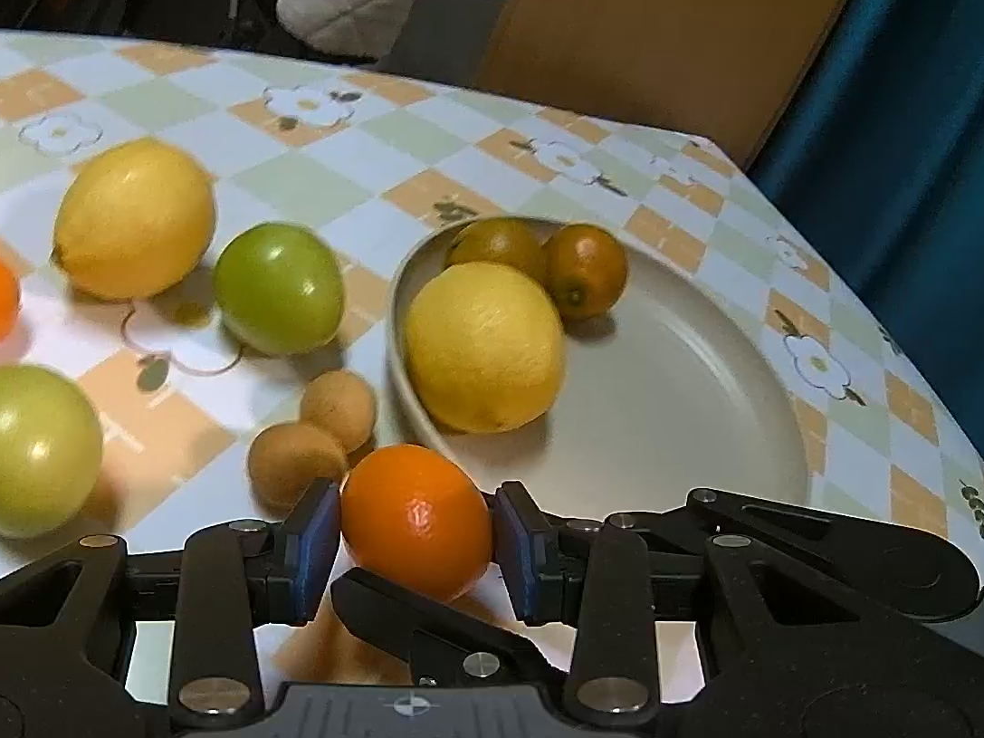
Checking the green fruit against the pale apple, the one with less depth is the pale apple.
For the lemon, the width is 5.5 cm.
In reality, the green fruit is 4.5 cm wide.
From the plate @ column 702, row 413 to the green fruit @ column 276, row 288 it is 19.7 cm.
